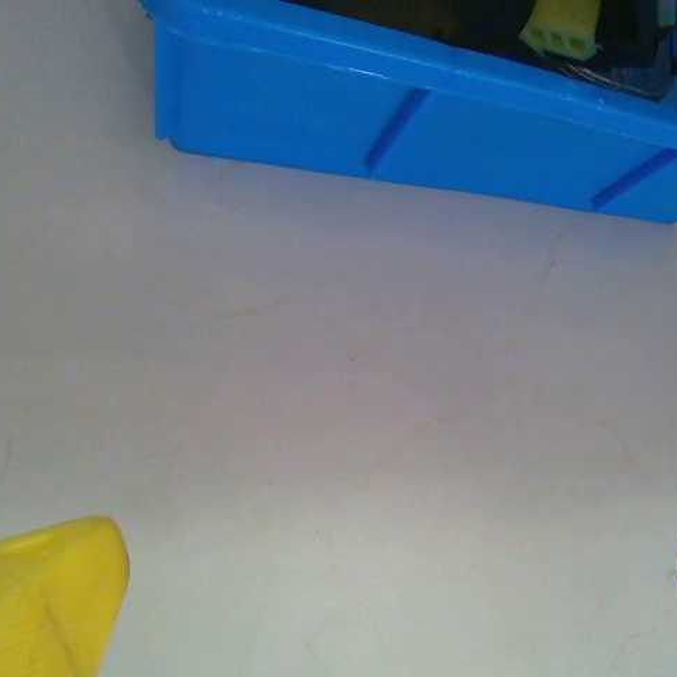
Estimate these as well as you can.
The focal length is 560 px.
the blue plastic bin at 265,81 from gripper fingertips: 0.174 m
